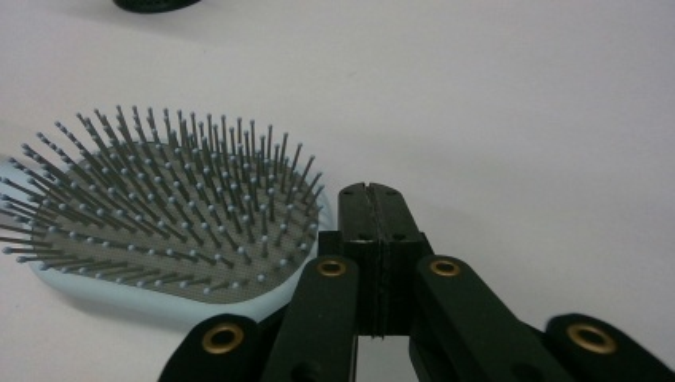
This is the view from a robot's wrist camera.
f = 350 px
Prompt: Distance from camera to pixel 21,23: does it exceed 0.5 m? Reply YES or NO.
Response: NO

